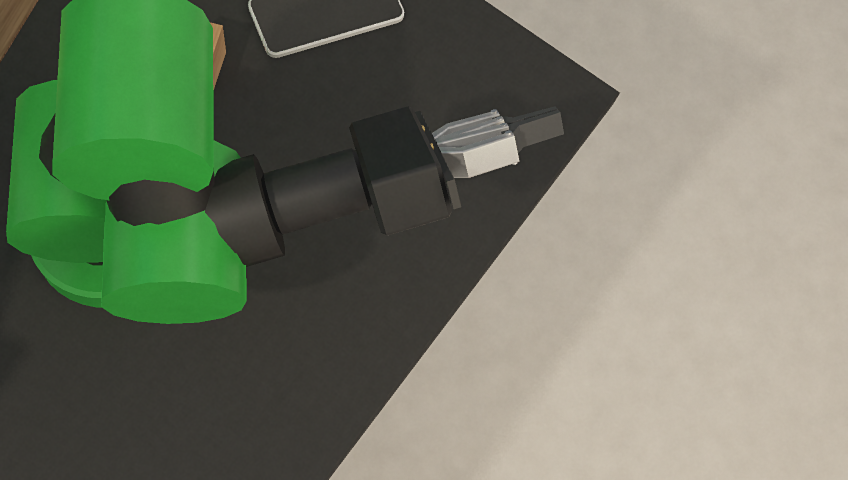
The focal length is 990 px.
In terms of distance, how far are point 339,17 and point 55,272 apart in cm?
36.3

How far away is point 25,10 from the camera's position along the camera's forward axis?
3.087 ft

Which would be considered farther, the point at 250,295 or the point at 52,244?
the point at 250,295

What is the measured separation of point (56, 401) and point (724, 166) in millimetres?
1560

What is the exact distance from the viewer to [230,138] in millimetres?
921

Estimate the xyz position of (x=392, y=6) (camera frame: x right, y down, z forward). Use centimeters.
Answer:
(-3.1, -23.1, 98.3)

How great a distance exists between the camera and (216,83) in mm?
939

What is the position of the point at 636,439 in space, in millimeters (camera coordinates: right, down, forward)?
(389, 365, 1815)

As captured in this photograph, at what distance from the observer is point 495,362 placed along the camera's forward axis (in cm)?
183.6

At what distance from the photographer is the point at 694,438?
1.829 meters

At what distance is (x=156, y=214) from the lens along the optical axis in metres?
0.656

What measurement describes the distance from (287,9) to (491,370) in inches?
39.87

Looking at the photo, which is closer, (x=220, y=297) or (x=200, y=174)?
(x=200, y=174)

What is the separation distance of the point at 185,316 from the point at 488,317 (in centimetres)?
118.5

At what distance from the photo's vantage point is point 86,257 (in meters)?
0.762

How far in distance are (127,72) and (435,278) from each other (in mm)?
376

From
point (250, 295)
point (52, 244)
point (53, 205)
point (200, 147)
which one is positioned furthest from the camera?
point (250, 295)

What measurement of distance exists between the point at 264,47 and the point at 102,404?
367 millimetres

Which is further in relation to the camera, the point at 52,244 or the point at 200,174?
the point at 52,244

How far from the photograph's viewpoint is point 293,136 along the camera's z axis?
36.57 inches

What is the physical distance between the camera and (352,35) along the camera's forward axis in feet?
3.191

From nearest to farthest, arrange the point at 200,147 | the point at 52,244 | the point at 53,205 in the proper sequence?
the point at 200,147
the point at 53,205
the point at 52,244

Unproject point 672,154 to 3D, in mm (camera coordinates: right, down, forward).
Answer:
(511, -176, 2039)
